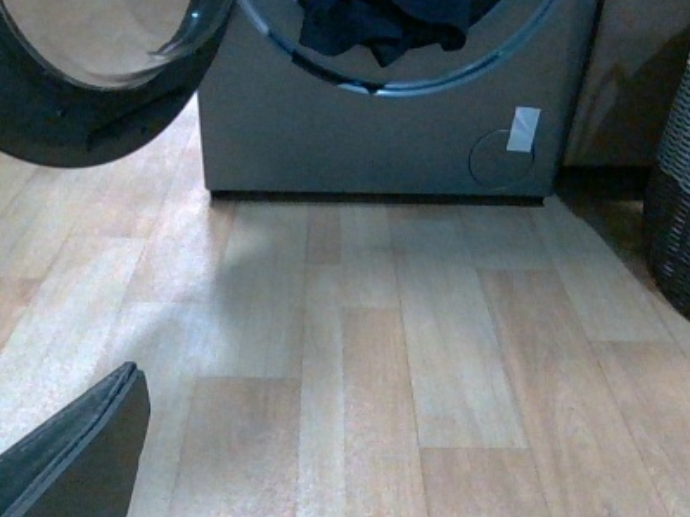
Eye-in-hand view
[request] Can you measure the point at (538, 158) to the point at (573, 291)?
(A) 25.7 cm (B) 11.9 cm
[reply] A
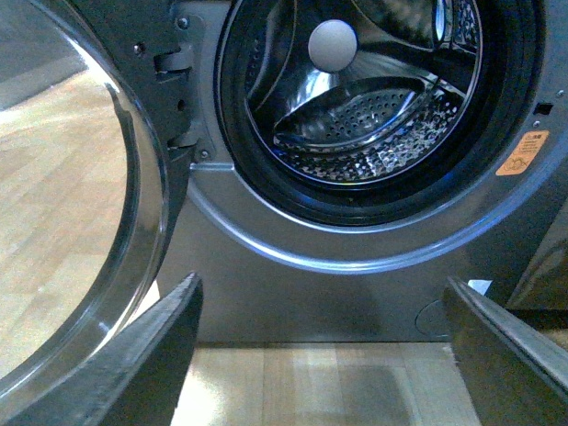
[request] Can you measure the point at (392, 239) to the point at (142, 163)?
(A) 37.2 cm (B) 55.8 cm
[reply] A
